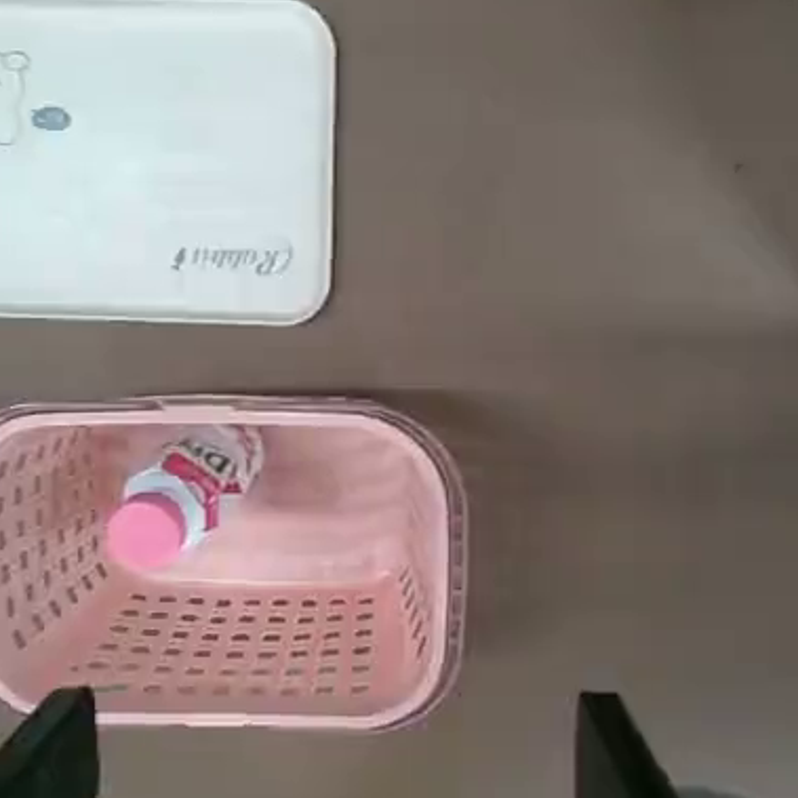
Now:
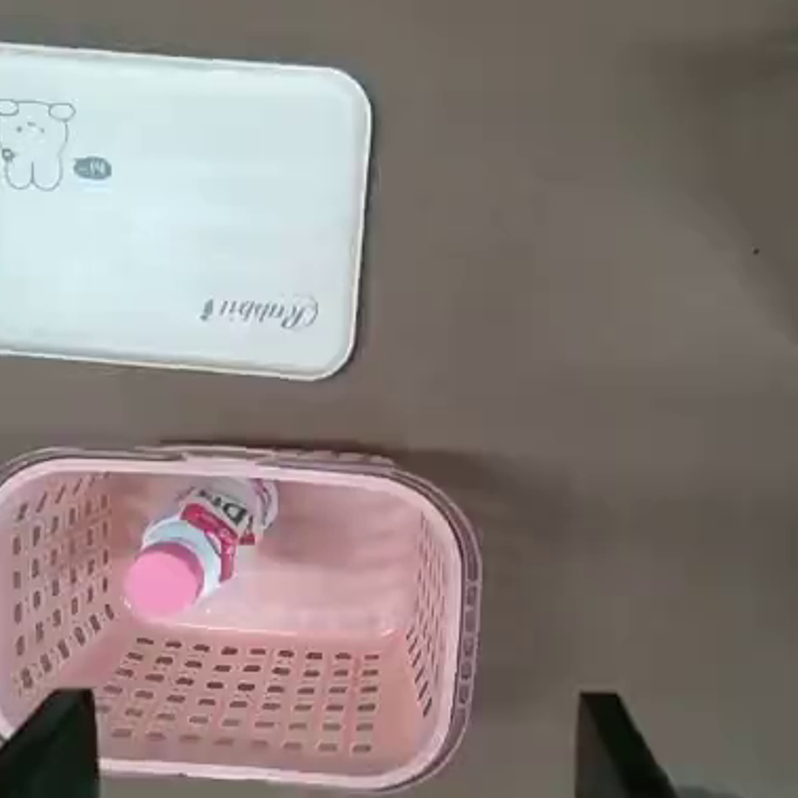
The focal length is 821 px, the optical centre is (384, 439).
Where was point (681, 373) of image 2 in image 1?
[664, 298]
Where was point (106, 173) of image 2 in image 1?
[65, 123]
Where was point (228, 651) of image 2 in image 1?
[222, 603]
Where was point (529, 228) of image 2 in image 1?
[502, 156]
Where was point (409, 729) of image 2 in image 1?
[405, 668]
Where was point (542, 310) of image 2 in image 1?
[519, 241]
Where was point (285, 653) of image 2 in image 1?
[279, 602]
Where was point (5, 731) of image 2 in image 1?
[0, 693]
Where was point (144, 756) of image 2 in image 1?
[144, 709]
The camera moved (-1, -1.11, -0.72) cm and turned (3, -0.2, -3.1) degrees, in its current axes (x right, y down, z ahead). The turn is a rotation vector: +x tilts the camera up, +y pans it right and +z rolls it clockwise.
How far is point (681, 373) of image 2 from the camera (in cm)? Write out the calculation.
In image 1: (664, 298)
Lens distortion: small
With the camera's turn undone = (664, 298) rotated by (-3, 0.2, 3.1) degrees = (671, 357)
Disparity in y = 357 − 373 = -16 px
Pixels from centre = 357 − 439 = -82 px
Depth = (focal length × move down − pixels from centre × move ahead) / disparity = (821 × (-1.11) − (-82) × (-0.72)) / (-16) = (-911.31 − 59.04) / (-16) = -970.35 / (-16) = 60.6 cm
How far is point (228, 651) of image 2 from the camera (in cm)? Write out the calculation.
In image 1: (222, 603)
Lens distortion: small
With the camera's turn undone = (222, 603) rotated by (-3, 0.2, 3.1) degrees = (213, 639)
Disparity in x = 213 − 228 = -15 px
Pixels from centre = 213 − 384 = -171 px
Depth = (focal length × move right − pixels from centre × move ahead) / disparity = (821 × (-1) − (-171) × (-0.72)) / (-15) = (-821 − 123.12) / (-15) = -944.12 / (-15) = 62.9 cm
